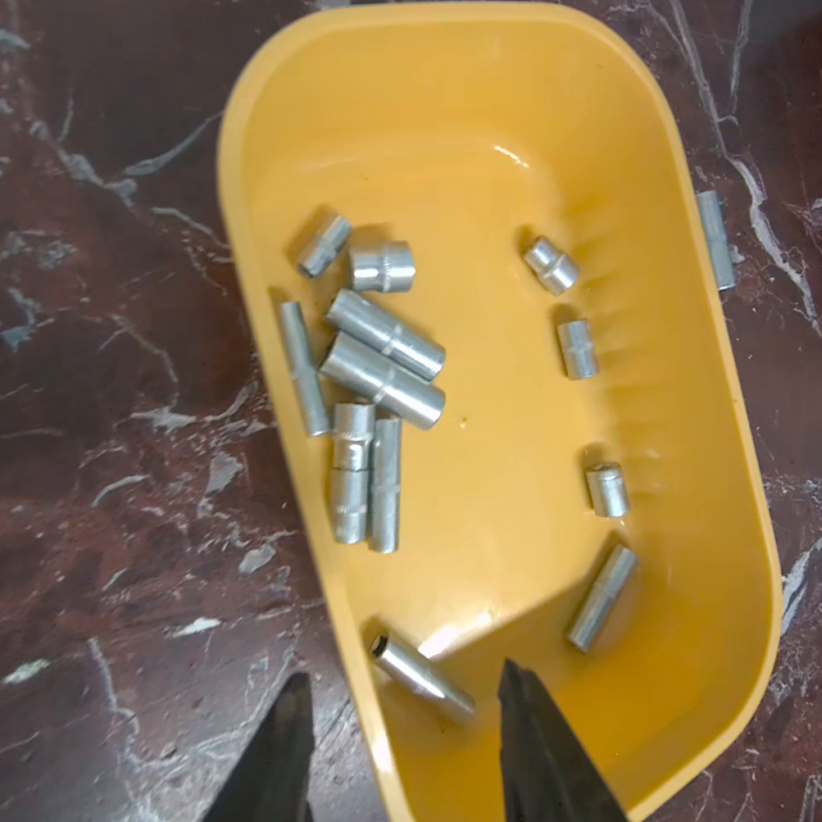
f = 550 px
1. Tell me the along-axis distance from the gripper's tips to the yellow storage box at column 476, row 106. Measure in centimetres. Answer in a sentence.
The approach depth from the fingertips to the yellow storage box at column 476, row 106 is about 18 centimetres.
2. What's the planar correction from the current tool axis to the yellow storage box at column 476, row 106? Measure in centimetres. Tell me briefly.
Go 3 centimetres right and 8 centimetres up.
